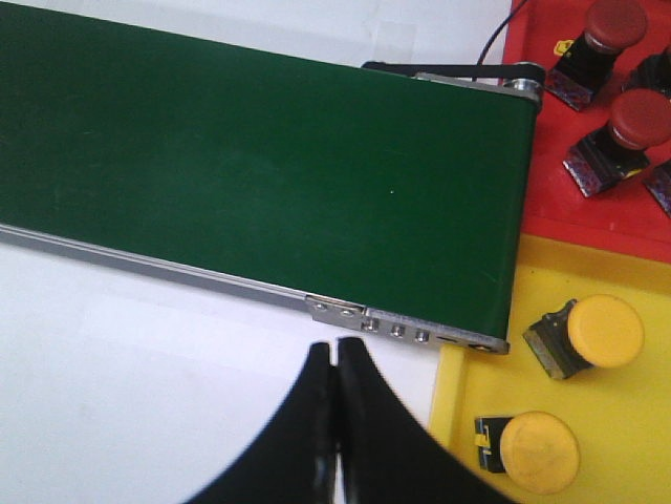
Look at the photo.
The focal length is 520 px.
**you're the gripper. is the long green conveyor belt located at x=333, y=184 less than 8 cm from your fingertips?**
No.

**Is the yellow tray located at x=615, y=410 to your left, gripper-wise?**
No.

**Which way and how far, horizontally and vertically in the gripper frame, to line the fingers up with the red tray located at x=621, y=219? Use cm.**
19.6 right, 4.3 down

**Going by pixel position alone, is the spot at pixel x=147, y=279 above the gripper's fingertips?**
Yes.

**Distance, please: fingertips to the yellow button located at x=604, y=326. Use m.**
0.207

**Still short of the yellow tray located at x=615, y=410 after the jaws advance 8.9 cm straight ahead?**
Yes.

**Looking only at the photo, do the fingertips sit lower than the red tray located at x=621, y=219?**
Yes.

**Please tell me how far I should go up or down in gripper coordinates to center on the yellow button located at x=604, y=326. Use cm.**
6.6 down

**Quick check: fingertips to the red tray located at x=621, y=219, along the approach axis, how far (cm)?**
24.8

